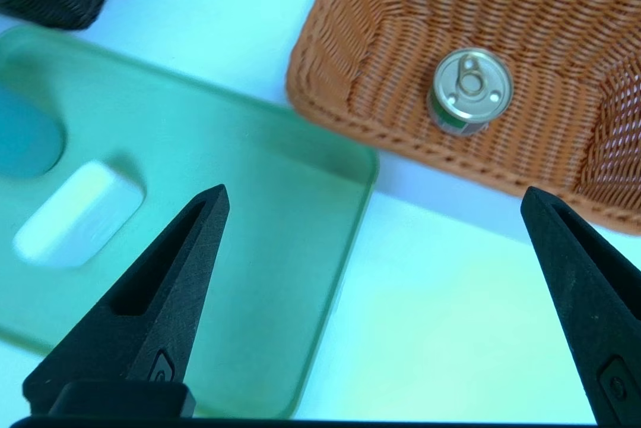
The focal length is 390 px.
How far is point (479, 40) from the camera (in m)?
0.365
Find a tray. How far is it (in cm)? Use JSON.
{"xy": [190, 137], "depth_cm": 35.2}
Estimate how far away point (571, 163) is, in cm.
34.2
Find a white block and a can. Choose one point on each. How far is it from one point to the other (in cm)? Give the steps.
White block: pixel (74, 223), depth ≈ 27.9 cm
Can: pixel (472, 84), depth ≈ 31.7 cm
Offset in the image plane ≈ 32.5 cm
Depth offset = 31.7 - 27.9 = 3.8 cm
Distance = √(offset in the image plane² + depth offset²) = √(32.5² + 3.8²) = 32.7 cm
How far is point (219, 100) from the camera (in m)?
0.360
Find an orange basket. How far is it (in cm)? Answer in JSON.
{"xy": [594, 138], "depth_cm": 34.7}
